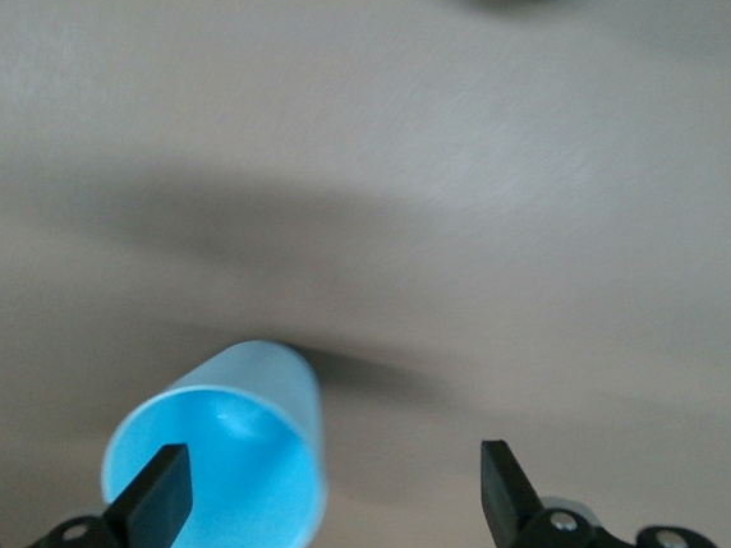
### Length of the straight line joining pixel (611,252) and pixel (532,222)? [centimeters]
Around 4.1 cm.

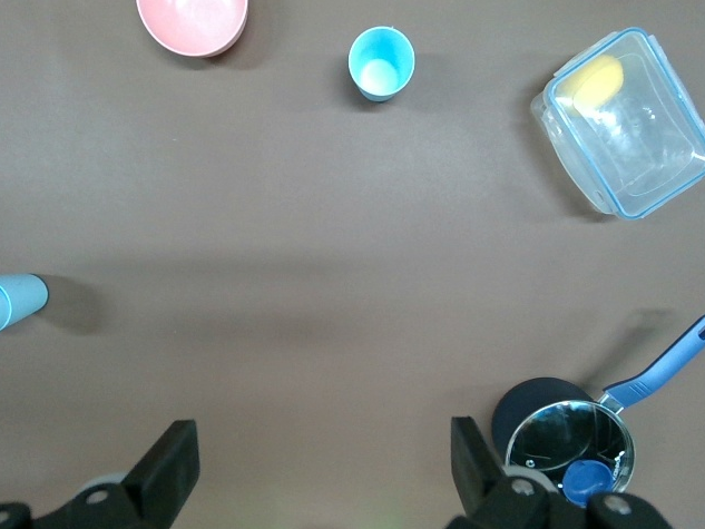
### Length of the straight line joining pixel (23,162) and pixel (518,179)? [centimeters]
Around 69.0 cm.

